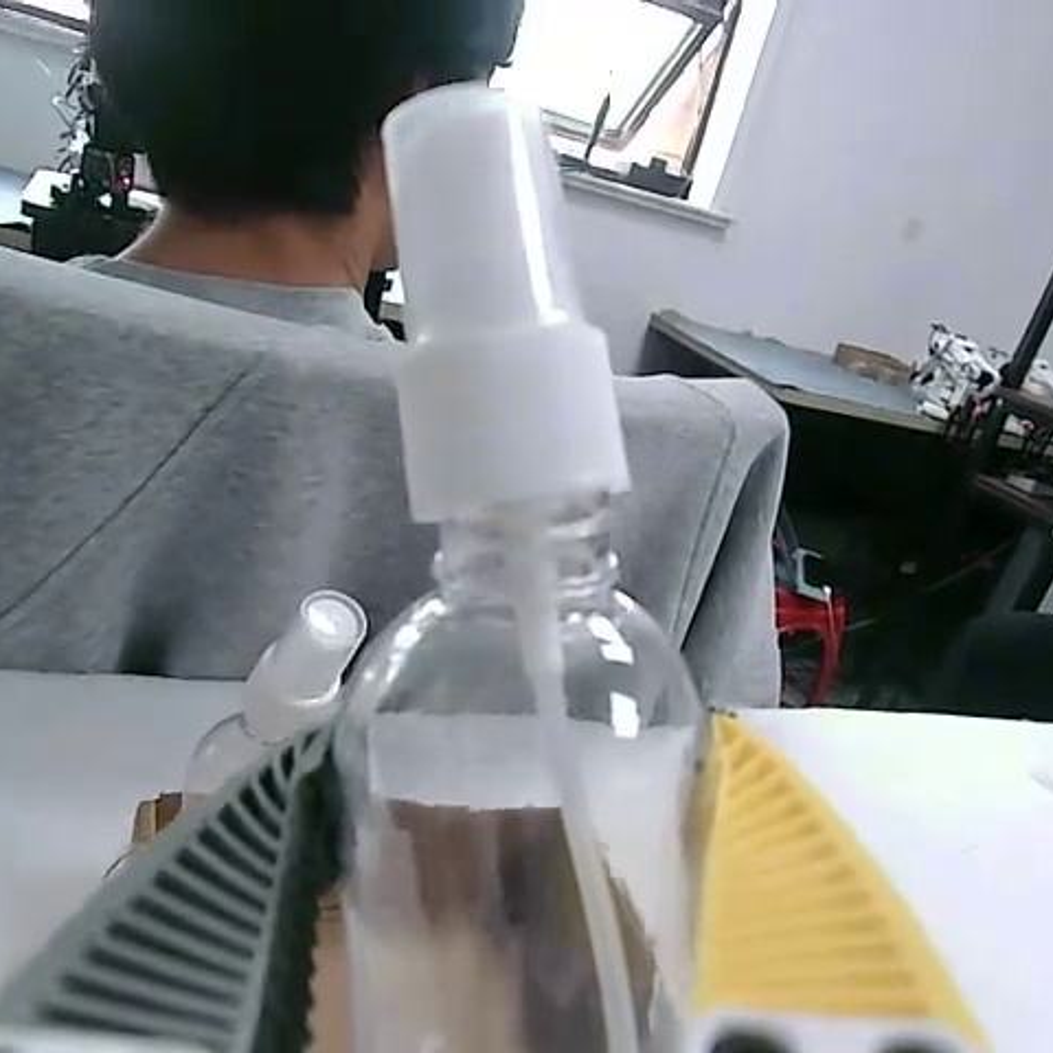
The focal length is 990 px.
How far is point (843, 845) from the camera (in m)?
0.091
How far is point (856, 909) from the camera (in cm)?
8.4
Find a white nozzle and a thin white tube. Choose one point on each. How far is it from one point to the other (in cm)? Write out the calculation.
White nozzle: at (510, 417), depth: about 9.3 cm
Thin white tube: at (536, 575), depth: about 9.6 cm
Offset across the image: about 1.5 cm
Depth offset = 9.6 - 9.3 = 0.3 cm
Distance = sqrt(offset across the image^2 + depth offset^2) = sqrt(1.5^2 + 0.3^2) = 1.5 cm
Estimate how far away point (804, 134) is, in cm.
259.4
